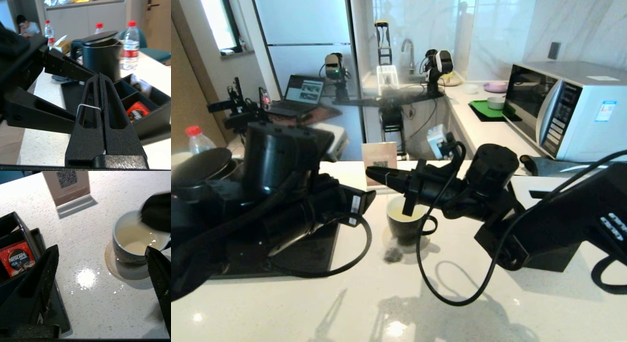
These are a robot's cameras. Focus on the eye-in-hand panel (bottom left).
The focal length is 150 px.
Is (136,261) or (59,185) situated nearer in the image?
(136,261)

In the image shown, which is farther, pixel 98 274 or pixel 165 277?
pixel 98 274

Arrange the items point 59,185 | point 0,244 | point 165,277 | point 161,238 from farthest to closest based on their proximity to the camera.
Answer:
1. point 59,185
2. point 0,244
3. point 161,238
4. point 165,277

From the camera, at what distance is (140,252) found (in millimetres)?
282

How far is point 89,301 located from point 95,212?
231 millimetres

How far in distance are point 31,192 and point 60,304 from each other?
13.36 inches

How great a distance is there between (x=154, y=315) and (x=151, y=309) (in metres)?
0.013

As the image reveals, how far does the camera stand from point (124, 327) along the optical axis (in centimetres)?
28.8

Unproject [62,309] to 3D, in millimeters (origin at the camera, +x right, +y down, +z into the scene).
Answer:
(-46, 107, 311)

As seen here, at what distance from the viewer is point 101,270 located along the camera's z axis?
0.342m

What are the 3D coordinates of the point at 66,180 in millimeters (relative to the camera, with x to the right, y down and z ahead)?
(-43, -177, 360)

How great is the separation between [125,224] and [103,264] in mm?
106

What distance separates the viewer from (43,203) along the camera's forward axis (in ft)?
1.440

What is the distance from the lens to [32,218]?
42.0cm

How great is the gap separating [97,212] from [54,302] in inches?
9.89

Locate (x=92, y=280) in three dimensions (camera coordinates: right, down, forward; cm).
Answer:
(1.5, 5.2, 33.6)

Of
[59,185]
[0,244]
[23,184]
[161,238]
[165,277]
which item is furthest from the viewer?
[23,184]

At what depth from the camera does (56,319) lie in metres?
0.306

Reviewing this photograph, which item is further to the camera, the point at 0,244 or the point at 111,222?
the point at 111,222

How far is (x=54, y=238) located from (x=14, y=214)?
0.360 feet

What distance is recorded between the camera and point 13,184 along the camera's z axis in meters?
0.485

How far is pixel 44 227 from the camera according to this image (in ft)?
1.327

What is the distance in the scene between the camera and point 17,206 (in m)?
0.444
